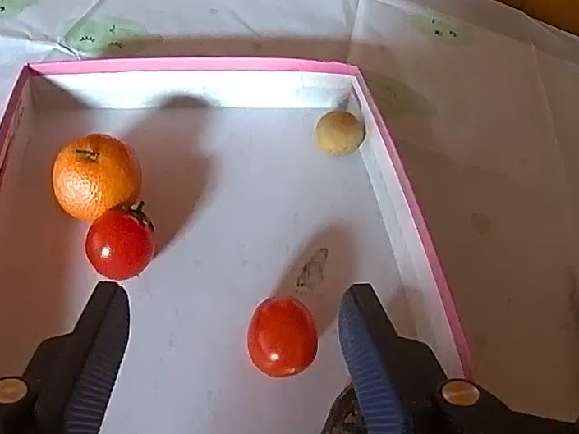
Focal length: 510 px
Prompt: Pulling the orange at x=96, y=171 to centre it in the picture: is the leading edge its right or left side?
[a] left [b] right
Response: [b]

Prompt: With x increasing rightward in the image, would sorting the list [the orange at x=96, y=171, the tomato at x=283, y=334] by ascending x leave it unchanged?
[a] yes [b] no
Response: [a]

Prompt: If a fog effect that thickens with distance were added to this image, which of the tomato at x=283, y=334 or the small round fruit at x=338, y=130 would stay more clearly visible?
[a] the small round fruit [b] the tomato
Response: [b]

